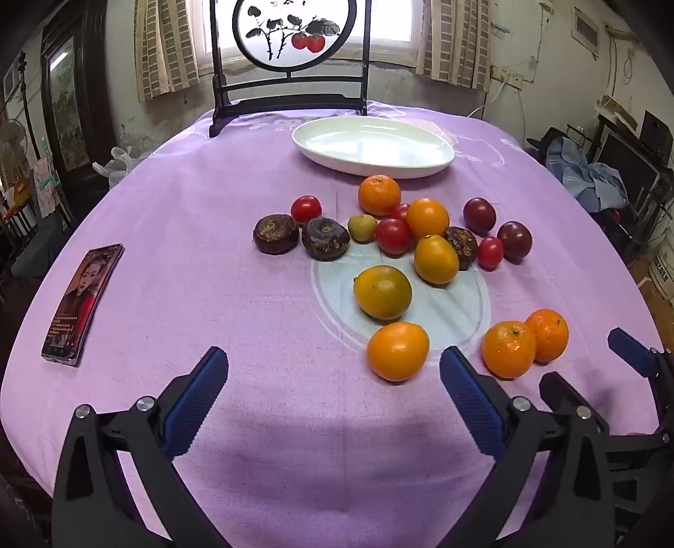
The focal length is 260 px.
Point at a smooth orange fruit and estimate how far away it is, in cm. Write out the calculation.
Position in the image: (396, 350)
Edges: (375, 373), (421, 327)
Span in the image = √((421 - 375)² + (373 - 327)²) = 65 px
Actual span ≈ 3.8 cm
Distance = focal length · actual span / span in the image = 260 · 3.8 / 65 = 15.2 cm
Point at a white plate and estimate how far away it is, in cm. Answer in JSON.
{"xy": [359, 145], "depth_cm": 39.4}
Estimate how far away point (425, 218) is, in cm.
20.4
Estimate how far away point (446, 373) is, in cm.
10.0
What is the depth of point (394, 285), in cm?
16.9
